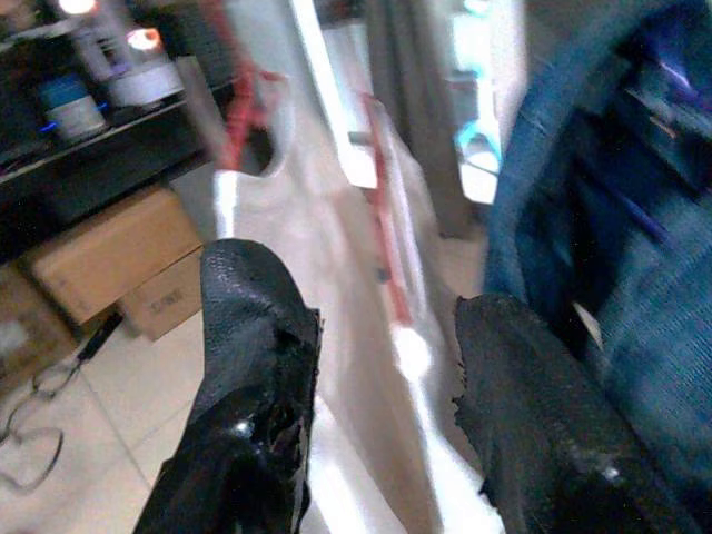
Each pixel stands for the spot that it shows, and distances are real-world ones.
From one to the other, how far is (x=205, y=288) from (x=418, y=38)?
1.114 metres

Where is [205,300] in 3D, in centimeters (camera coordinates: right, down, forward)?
(-3.0, 0.8, 8.9)

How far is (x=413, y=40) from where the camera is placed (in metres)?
1.066

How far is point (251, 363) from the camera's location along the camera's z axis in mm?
66

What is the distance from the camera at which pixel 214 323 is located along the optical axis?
0.078 m

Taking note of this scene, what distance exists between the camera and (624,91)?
0.157 m

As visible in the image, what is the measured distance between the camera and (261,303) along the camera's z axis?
0.264 feet

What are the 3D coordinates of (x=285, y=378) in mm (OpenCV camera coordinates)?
(-10, 17, 65)

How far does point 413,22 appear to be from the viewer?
3.433ft

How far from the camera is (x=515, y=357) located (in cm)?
7.4

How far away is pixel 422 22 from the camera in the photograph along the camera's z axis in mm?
1042
